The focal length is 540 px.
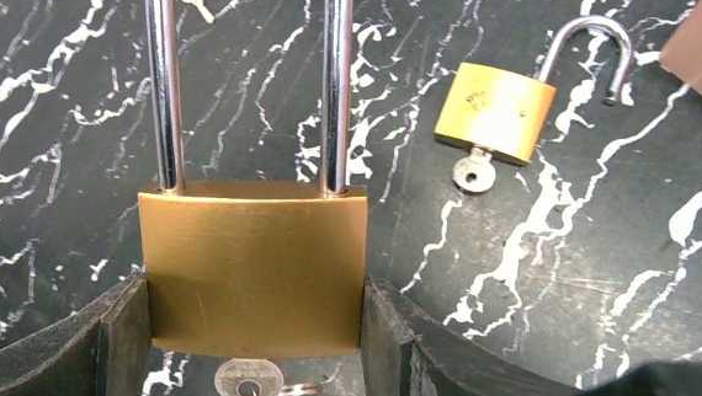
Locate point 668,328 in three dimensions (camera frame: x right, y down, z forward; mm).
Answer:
(143, 60, 257)

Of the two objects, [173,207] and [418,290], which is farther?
[418,290]

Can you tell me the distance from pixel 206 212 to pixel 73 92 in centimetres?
28.5

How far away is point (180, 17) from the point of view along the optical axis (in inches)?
13.45

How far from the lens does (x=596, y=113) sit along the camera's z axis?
279mm

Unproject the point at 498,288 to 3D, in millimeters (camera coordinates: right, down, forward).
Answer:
(72, 45, 274)

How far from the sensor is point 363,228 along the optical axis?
133mm

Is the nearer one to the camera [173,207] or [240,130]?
[173,207]

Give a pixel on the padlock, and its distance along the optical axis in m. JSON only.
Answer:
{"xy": [251, 267], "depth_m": 0.130}

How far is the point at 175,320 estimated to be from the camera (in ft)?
0.43

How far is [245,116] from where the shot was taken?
32.0 centimetres

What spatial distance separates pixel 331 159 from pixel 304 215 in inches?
0.59

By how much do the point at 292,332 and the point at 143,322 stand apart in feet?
0.12

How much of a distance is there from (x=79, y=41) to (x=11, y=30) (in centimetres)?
6.6

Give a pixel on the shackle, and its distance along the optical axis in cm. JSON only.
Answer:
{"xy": [336, 46], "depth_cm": 12.2}

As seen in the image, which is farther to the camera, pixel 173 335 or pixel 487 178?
pixel 487 178

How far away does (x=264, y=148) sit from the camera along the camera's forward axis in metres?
0.31

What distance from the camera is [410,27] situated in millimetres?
307

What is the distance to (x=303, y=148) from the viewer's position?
12.15 inches
